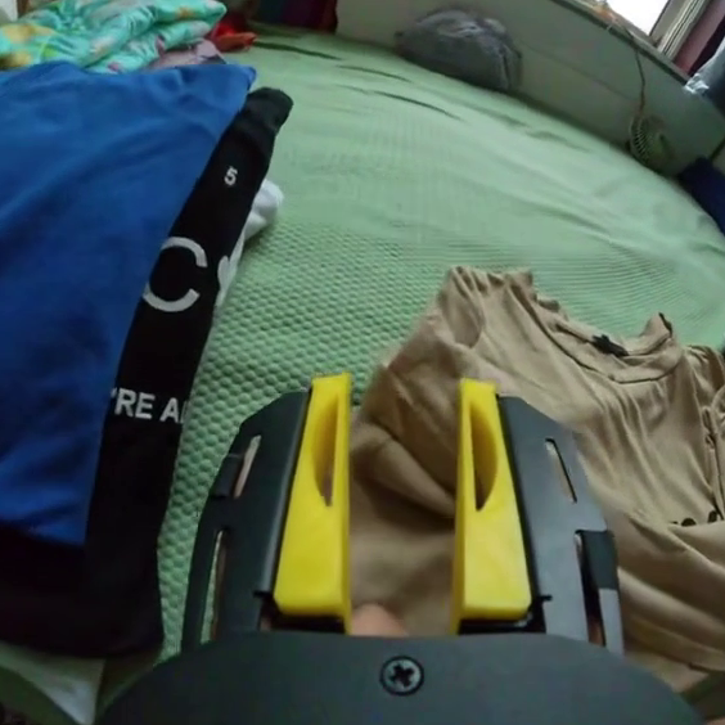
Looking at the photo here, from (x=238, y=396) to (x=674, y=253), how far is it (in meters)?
0.767

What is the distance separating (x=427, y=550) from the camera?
181mm

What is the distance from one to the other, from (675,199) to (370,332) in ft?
4.314

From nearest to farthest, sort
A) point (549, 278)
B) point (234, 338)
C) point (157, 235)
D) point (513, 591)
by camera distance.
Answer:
point (513, 591) → point (157, 235) → point (234, 338) → point (549, 278)

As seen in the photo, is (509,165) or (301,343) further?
(509,165)

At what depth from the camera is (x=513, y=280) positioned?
1.003ft

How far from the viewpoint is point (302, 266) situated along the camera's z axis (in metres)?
0.270

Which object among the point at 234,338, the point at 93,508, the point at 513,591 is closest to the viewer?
the point at 513,591

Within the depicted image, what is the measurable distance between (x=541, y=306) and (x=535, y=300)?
0.010 meters

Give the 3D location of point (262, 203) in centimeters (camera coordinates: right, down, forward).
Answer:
(-7.8, -12.2, 26.2)

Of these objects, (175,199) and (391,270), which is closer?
(175,199)

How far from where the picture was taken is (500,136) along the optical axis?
62.7cm

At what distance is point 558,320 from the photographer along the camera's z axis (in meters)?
0.301

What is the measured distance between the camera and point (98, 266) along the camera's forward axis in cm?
14.1

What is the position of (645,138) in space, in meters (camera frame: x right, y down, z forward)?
(1.057, -0.924, 0.977)

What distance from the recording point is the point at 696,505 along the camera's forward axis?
0.222m

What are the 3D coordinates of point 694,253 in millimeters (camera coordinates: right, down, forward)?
(747, -278, 584)

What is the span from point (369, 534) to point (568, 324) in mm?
261

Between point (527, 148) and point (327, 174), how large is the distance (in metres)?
0.525

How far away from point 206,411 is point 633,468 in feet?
1.049

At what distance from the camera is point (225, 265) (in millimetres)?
202

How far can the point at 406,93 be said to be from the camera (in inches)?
26.46

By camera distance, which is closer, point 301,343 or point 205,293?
point 205,293
